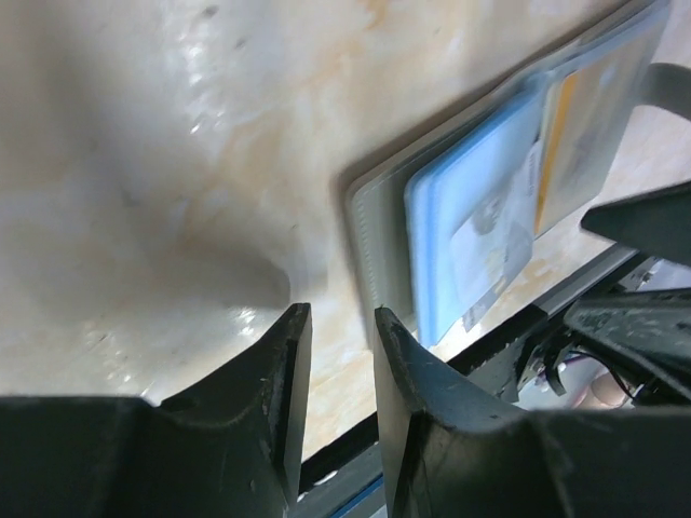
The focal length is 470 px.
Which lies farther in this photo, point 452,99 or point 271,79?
point 452,99

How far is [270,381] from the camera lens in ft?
0.281

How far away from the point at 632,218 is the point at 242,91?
0.176 meters

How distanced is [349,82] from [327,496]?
0.841 feet

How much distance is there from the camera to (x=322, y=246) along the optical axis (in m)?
0.145

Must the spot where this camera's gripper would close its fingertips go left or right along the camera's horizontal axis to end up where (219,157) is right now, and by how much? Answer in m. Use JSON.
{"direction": "left", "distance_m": 0.026}

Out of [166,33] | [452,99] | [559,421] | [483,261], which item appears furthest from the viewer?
[483,261]

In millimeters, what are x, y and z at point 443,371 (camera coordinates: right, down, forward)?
(19, 22, 92)

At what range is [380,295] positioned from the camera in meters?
0.173

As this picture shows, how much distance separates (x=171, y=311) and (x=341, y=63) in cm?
7.6

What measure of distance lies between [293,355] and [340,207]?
0.053 meters

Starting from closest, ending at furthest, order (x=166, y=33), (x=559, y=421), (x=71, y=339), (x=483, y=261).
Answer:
(x=559, y=421)
(x=166, y=33)
(x=71, y=339)
(x=483, y=261)

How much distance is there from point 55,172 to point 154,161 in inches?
0.72

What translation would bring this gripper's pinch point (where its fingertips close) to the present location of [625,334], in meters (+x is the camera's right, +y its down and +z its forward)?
(0.105, 0.008, 0.022)

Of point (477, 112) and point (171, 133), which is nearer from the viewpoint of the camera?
point (171, 133)

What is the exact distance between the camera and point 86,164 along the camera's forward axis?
8.8 centimetres

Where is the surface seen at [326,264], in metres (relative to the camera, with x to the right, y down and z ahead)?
(-0.006, 0.002, 0.152)

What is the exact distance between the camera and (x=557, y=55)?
0.521ft

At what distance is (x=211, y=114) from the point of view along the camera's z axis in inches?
3.84

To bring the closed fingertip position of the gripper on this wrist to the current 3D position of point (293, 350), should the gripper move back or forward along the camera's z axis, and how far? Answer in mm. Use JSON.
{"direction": "back", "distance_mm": 43}

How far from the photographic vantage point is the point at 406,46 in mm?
120

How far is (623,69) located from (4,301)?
8.65 inches

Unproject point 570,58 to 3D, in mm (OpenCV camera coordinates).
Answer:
(78, -69, 161)

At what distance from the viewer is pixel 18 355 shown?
4.01 inches

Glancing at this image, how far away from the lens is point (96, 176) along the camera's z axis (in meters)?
0.090

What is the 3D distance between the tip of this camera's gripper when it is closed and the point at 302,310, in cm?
1.6
